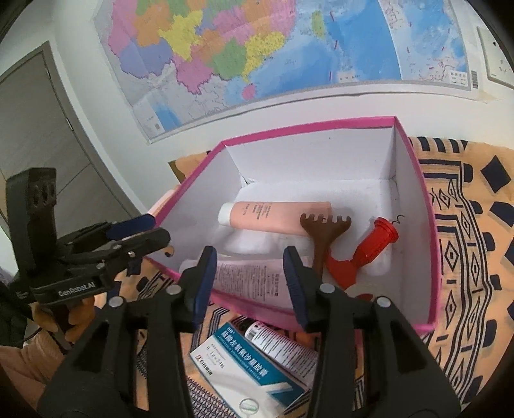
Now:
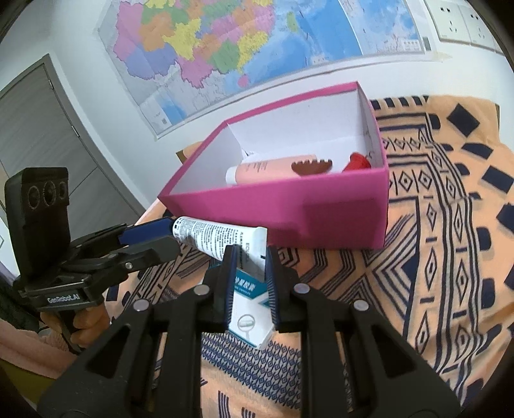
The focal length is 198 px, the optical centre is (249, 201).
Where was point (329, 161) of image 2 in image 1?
[348, 219]
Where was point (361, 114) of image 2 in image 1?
[391, 156]
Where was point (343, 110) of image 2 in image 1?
[372, 148]
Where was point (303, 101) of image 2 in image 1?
[323, 131]
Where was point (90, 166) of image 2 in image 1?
[83, 162]
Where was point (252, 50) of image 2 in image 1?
[262, 54]
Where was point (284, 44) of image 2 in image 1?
[305, 52]
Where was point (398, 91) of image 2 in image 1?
[434, 130]
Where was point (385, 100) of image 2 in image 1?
[419, 139]
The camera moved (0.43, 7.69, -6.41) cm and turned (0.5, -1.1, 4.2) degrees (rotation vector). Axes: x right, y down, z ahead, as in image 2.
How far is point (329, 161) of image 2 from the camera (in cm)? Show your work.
In image 1: (348, 219)
Lens distortion: too large to triangulate
Estimated depth ≈ 28.1 cm
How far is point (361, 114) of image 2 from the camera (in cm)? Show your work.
In image 1: (391, 156)
Lens distortion: too large to triangulate
Estimated depth ≈ 28.5 cm
